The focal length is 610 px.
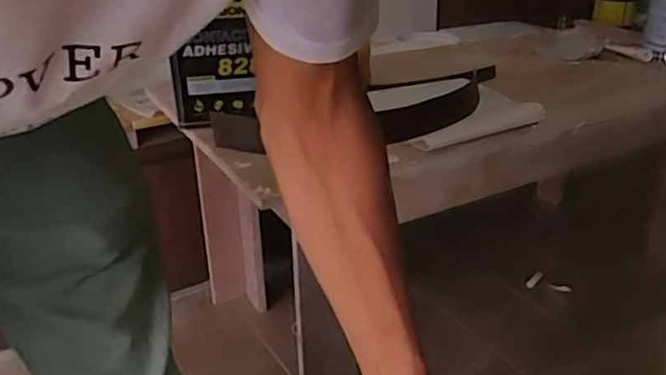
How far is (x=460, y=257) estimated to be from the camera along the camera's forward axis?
65.54 inches

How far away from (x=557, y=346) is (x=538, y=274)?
250mm

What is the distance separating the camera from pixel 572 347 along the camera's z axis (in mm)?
1289

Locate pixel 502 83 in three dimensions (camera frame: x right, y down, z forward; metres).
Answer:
(0.407, -0.251, 1.426)

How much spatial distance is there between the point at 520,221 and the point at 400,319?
132.5cm

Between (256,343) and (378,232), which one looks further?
(256,343)

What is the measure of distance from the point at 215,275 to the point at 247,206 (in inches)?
8.24

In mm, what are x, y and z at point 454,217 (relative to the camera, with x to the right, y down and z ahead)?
(353, 88, 1734)

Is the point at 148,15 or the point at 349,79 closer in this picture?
the point at 148,15

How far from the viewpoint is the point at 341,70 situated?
1.225ft

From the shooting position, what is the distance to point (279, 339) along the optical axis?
55.00 inches

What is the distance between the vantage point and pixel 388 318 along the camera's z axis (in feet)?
1.373

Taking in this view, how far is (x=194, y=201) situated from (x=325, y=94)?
3.463 feet

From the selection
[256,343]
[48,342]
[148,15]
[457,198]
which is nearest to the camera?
[148,15]

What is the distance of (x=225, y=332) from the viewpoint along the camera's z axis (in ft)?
4.481

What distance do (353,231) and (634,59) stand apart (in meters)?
1.341

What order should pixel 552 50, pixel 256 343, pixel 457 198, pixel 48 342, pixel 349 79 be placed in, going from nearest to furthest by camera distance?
pixel 349 79 → pixel 48 342 → pixel 457 198 → pixel 256 343 → pixel 552 50

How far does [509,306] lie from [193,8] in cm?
134.7

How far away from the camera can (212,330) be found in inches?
53.97

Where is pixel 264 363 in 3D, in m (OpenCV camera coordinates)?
(-0.139, 0.366, 1.296)

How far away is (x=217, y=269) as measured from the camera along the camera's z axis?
57.28 inches

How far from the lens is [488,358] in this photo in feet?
4.402
